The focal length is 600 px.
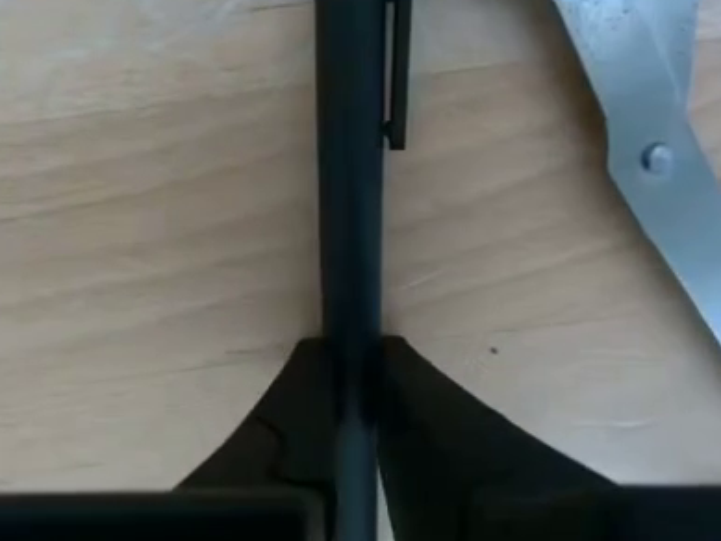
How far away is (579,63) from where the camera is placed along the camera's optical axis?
3.92 inches

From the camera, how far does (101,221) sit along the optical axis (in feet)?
0.32

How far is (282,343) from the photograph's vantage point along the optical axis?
10.7 cm

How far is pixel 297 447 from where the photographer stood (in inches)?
2.63

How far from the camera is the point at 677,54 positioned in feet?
0.31

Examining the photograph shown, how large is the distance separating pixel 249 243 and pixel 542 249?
0.05 metres

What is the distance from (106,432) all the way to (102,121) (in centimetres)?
5.8

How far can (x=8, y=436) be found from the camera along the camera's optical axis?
107 millimetres

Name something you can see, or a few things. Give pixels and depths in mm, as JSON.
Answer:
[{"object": "thin dark pen", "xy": [351, 154], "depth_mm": 95}, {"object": "wooden table", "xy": [8, 191], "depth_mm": 94}]

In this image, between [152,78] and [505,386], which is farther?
[505,386]

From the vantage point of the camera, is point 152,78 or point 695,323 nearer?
point 152,78

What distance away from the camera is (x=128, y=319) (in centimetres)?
10.3

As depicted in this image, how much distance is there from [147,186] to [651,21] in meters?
0.08

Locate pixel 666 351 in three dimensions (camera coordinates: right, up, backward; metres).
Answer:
(0.055, -0.015, -0.116)

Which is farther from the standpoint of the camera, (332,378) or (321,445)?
(332,378)

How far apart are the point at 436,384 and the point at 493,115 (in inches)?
1.77

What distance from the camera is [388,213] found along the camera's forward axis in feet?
0.34

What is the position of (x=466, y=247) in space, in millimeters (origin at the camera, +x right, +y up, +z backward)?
(18, 4, -107)
